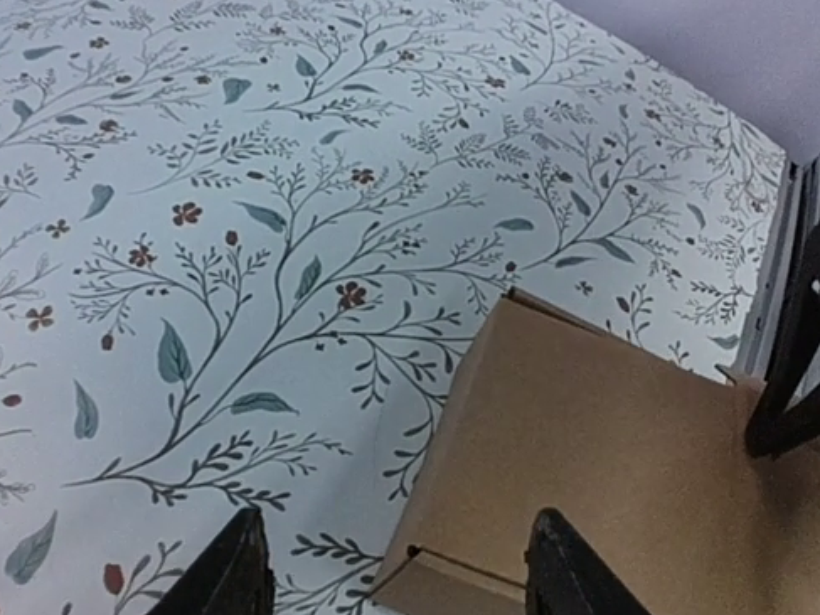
> What is the remaining forward travel for the fingers to reach the cardboard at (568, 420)? Tell me briefly.
Roughly 7.2 cm ahead of the tips.
> how far in front of the tool tip is the flowered table cloth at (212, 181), along the approach
Tell me briefly.
Still 22.8 cm.
> For the next grasp on the cardboard, shift left or shift right? Tell me briefly.
Right, judging by the image.
> Does the direction the gripper faces take it within 4.1 cm of the flowered table cloth?
nope
